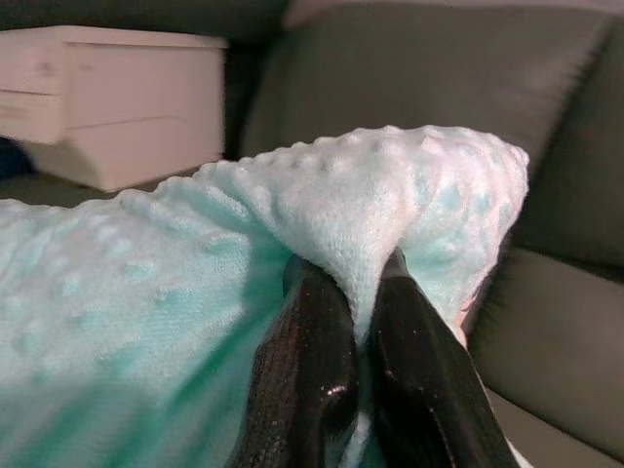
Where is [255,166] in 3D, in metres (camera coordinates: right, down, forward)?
(-0.018, -0.020, 0.127)

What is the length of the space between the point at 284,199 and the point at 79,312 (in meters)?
0.058

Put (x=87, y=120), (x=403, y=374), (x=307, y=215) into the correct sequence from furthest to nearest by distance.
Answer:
1. (x=87, y=120)
2. (x=307, y=215)
3. (x=403, y=374)

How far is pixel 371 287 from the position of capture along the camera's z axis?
7.1 cm

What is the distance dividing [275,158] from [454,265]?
0.064m

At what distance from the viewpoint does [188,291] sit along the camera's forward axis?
0.329 ft

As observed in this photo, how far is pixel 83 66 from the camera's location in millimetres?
714

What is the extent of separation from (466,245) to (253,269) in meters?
0.061

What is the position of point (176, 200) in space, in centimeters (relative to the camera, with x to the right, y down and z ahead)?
(-4.6, -1.0, 13.6)

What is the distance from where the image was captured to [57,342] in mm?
95

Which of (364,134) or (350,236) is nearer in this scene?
(350,236)

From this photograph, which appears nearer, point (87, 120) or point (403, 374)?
point (403, 374)

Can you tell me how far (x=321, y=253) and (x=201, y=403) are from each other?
0.043m

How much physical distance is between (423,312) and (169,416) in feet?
0.191

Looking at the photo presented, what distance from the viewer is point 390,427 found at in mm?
65

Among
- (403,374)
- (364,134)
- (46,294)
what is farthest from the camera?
(364,134)

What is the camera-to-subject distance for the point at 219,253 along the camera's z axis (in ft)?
0.347

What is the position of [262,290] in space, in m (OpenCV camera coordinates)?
(-0.012, 0.015, 0.099)

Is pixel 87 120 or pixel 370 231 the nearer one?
pixel 370 231

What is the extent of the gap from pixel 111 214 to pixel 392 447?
0.406ft

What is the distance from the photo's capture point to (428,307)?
6.9 centimetres

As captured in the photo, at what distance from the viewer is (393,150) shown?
11.1 centimetres

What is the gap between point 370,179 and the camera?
89 mm
